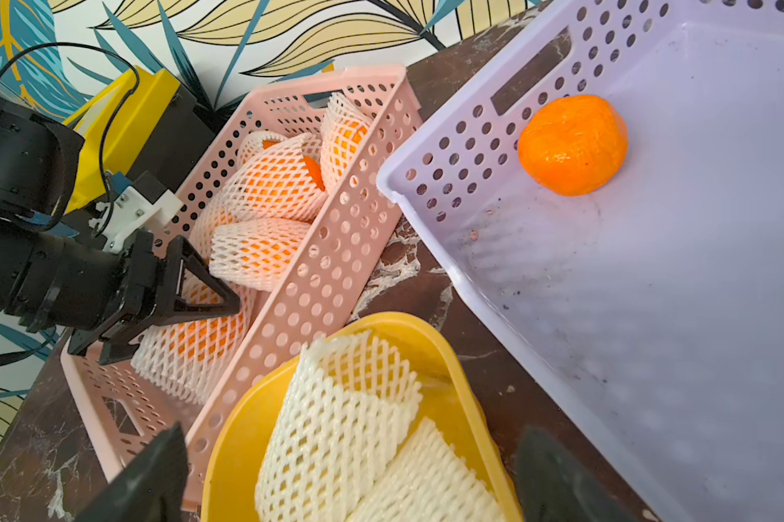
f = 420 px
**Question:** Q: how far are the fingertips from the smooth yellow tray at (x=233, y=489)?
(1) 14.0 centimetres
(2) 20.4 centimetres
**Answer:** (2) 20.4 centimetres

